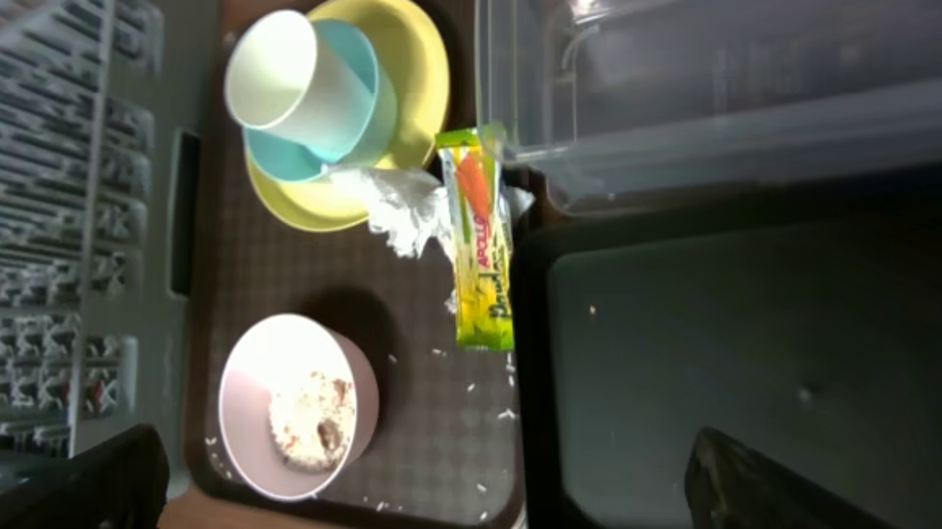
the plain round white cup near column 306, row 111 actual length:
4 inches.
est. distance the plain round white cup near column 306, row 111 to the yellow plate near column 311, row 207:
4 inches.
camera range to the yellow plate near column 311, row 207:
16 inches.
